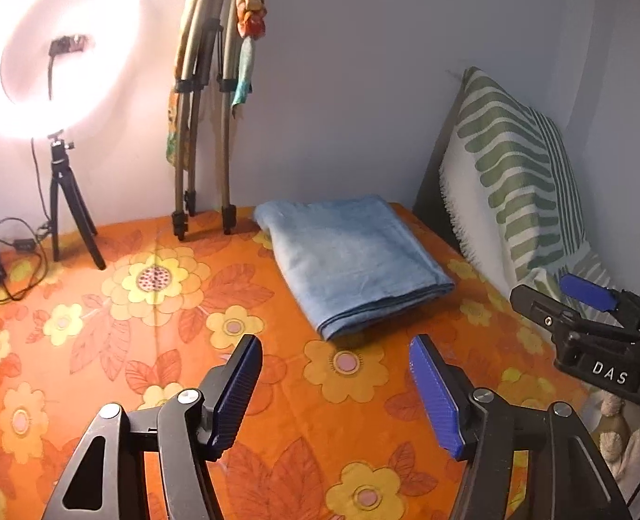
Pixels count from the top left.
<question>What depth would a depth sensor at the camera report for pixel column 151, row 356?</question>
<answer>~25.6 centimetres</answer>
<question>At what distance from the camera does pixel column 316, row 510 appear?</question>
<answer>~17.9 centimetres</answer>
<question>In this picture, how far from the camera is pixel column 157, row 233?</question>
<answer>~42.4 centimetres</answer>
